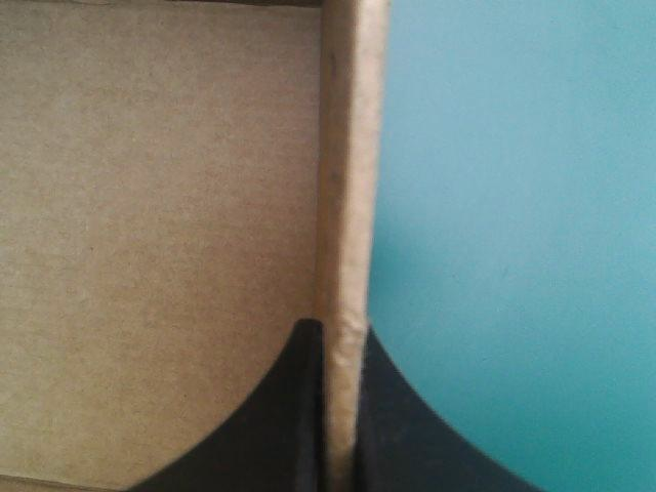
- How far does point column 412, row 39 lie from the point of view of this shot, in metres? Number only.
= 0.198
- How far does point column 610, row 228 lie from the point of view of this shot, in metres? Number only.
= 0.201
- How far does point column 423, row 108 lie from the point of view of this shot, in metres? Number only.
= 0.200
- How far does point column 294, row 364 lie from the point of view of this shot, in metres? Number only.
= 0.095
- How far does point column 476, row 140 lie from the point of view of this shot, in metres? Number only.
= 0.199
- How far does point column 652, row 284 lie from the point of view of this shot, in metres? Number only.
= 0.202
- In three-dimensional space, how far apart are point column 476, row 140 and point column 294, row 364, in metres? Number only.
= 0.136
- How far off is point column 482, row 40 from whoever took this picture, in metres? Number only.
= 0.197
